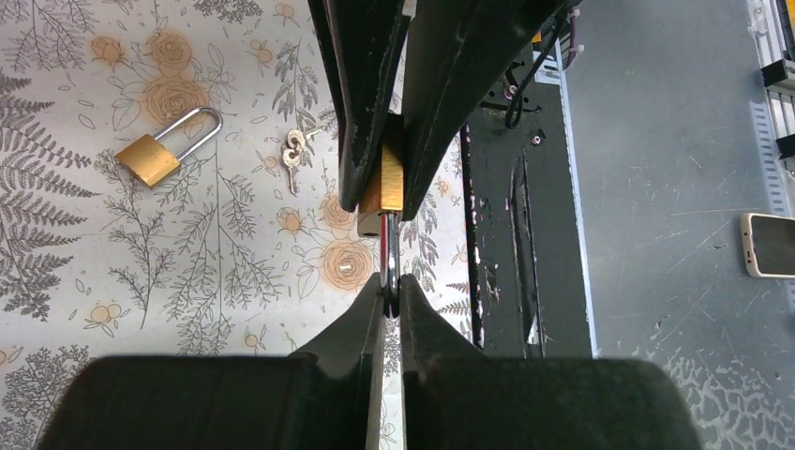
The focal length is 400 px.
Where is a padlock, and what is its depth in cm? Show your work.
Pixel: (147, 158)
Edge pixels: (132, 172), (218, 111)
Apparent size = sqrt((218 - 132)^2 + (172 - 111)^2) = 105 px
Actual size ≈ 7.4 cm
Depth = focal length * actual size / apparent size = 400 * 7.4 / 105 = 28.2 cm
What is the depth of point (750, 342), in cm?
47.0
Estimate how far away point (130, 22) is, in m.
0.289
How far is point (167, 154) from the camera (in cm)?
27.2
